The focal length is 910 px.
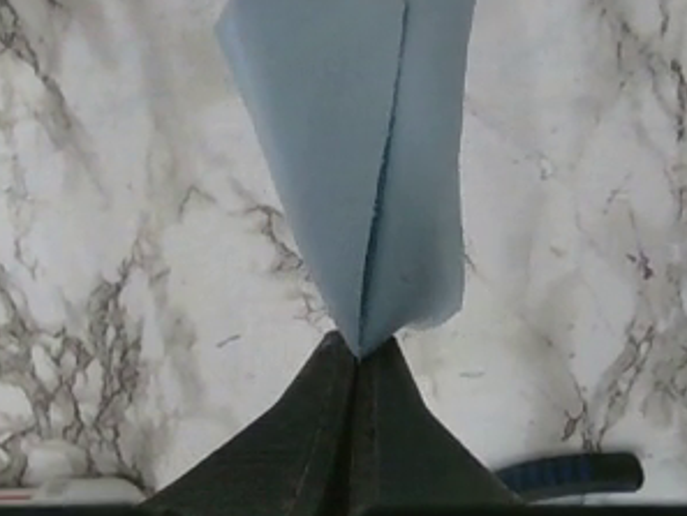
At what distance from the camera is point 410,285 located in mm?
144

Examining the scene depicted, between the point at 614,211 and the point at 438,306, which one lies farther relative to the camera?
the point at 614,211

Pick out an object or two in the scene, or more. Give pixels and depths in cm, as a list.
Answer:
- light-blue folded cloth (362, 123): 16.6 cm

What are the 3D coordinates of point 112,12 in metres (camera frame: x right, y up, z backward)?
(-0.081, 0.086, -0.322)

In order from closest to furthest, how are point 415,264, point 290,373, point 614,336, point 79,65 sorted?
point 415,264, point 79,65, point 614,336, point 290,373

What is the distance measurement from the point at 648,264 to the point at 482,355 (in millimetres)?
79

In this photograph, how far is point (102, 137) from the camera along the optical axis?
1.146ft

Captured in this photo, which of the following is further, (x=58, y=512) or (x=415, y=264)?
(x=415, y=264)

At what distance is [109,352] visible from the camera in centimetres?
40.8

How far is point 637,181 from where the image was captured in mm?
330

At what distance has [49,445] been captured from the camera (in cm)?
44.5

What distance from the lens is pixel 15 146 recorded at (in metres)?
0.357

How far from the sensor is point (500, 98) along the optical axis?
319 millimetres

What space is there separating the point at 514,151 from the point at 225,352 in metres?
0.156

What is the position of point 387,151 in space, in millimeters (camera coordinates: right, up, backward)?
(8, 19, -162)

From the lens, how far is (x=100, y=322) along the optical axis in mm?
399

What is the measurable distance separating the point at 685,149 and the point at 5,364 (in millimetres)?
306

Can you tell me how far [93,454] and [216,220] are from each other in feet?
0.500
